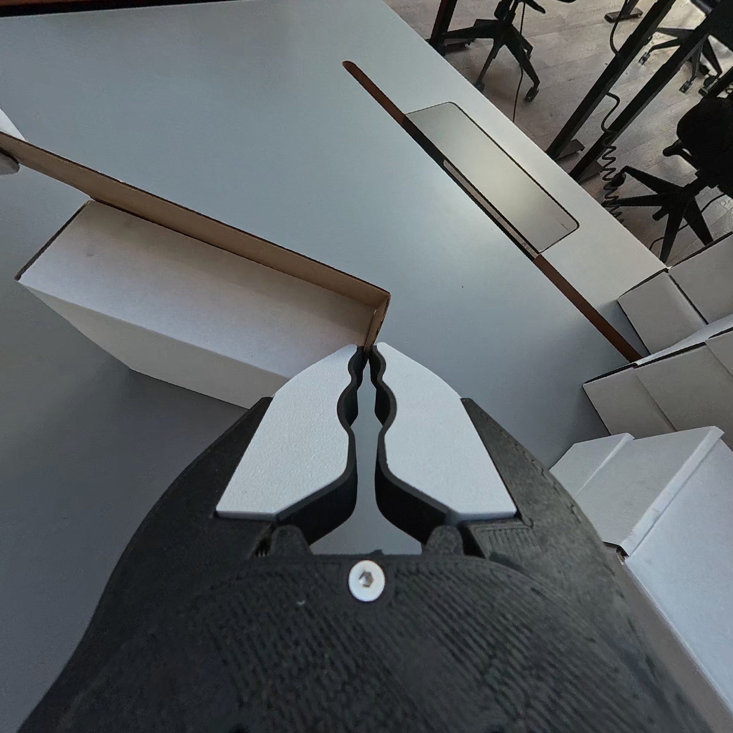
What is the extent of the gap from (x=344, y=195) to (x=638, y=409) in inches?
13.47

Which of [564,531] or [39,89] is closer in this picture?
[564,531]

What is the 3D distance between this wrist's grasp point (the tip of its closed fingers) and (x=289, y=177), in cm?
27.5

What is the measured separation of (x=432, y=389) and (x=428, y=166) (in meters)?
0.379

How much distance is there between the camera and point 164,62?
0.347 metres

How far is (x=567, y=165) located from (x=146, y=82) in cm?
214.9

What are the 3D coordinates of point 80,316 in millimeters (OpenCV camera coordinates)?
(-133, -23, 143)

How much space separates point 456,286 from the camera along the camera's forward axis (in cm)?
31.7

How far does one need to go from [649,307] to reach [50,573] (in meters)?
0.536

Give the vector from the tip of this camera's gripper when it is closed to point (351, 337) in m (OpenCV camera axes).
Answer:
(-0.008, -0.007, 0.007)

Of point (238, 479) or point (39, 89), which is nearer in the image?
point (238, 479)

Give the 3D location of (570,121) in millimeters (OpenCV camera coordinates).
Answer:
(1014, -1213, 1525)

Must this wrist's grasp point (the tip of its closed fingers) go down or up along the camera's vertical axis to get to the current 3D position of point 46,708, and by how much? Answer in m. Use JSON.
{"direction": "down", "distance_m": 0.053}

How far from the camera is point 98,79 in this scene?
0.318 metres

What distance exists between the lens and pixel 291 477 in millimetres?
71

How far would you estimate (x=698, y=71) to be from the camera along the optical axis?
8.489 feet

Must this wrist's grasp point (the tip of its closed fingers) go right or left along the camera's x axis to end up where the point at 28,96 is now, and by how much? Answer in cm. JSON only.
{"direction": "left", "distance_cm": 32.2}

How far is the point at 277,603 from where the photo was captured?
4.7 cm

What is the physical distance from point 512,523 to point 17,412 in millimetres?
292

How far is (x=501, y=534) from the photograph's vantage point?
6.0 centimetres

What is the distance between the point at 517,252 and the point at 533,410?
0.611ft

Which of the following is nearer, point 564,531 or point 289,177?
point 564,531

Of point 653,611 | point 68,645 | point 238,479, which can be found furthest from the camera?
point 68,645

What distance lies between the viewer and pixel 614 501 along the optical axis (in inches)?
6.57

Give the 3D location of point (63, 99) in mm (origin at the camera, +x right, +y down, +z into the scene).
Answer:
(-295, -260, 300)

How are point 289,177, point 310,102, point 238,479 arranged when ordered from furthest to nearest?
point 310,102
point 289,177
point 238,479

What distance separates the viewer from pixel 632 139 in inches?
79.05
